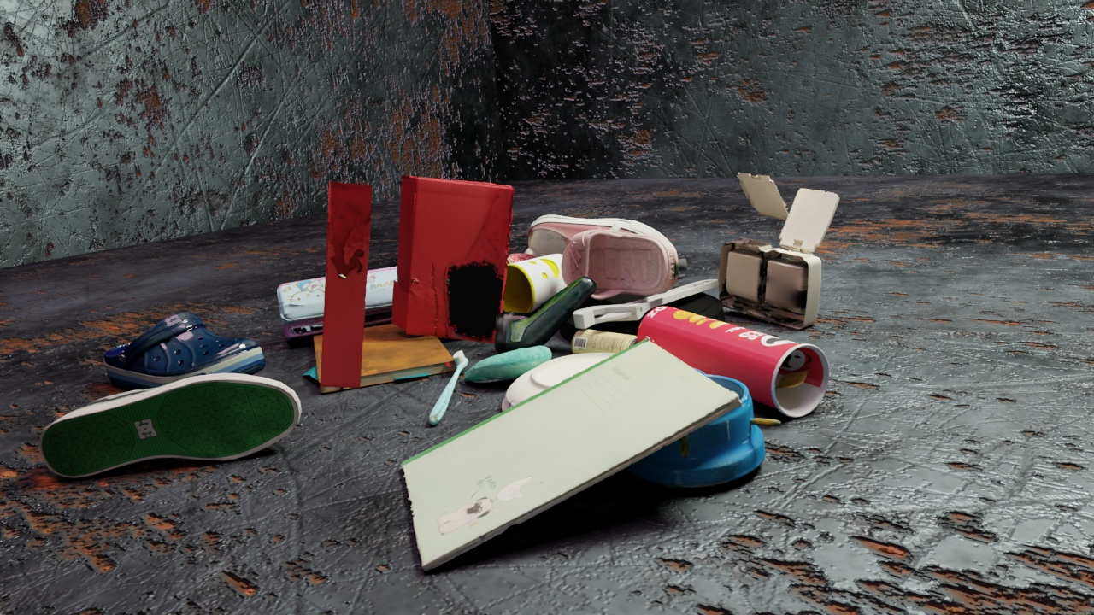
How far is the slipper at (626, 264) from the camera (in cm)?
105.3
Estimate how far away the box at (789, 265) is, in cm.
103.6
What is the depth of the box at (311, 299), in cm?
116.3
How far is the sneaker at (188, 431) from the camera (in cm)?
76.5
